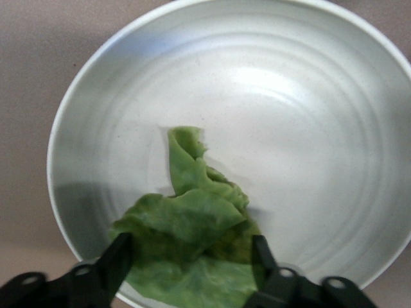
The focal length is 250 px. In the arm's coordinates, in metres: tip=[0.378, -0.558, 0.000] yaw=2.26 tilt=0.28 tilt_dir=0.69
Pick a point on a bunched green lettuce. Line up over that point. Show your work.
Bunched green lettuce: at (192, 224)
Going straight down, the gripper lands at: (192, 250)
Offset right in the picture ≈ 0.003 m
Offset up in the picture ≈ 0.033 m
Picture right, in the arm's axes = (cos(yaw), sin(yaw)) = (cos(2.26), sin(2.26)) = (-0.636, 0.772)
Picture up, in the arm's axes = (-sin(yaw), cos(yaw)) = (-0.772, -0.636)
Move = offset right * picture right + offset up * picture up = 0.003 * (-0.636, 0.772) + 0.033 * (-0.772, -0.636) = (-0.027, -0.019) m
Target = tip + move = (0.378, -0.558) + (-0.027, -0.019) = (0.351, -0.577) m
Length of the move = sqrt((-0.027)^2 + (-0.019)^2) = 0.033 m
Lined up to begin with (within 0.02 m)? 0.033 >= 0.02, so no
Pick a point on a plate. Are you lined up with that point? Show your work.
Plate: at (288, 128)
Going straight down, the gripper lands at: (192, 250)
Offset right in the picture ≈ 0.055 m
Offset up in the picture ≈ 0.083 m
Picture right, in the arm's axes = (cos(yaw), sin(yaw)) = (cos(2.26), sin(2.26)) = (-0.636, 0.772)
Picture up, in the arm's axes = (-sin(yaw), cos(yaw)) = (-0.772, -0.636)
Move = offset right * picture right + offset up * picture up = 0.055 * (-0.636, 0.772) + 0.083 * (-0.772, -0.636) = (-0.099, -0.010) m
Target = tip + move = (0.378, -0.558) + (-0.099, -0.010) = (0.279, -0.568) m
Length of the move = sqrt((-0.099)^2 + (-0.010)^2) = 0.100 m
Lined up (within 0.02 m)? 0.100 >= 0.02, so no
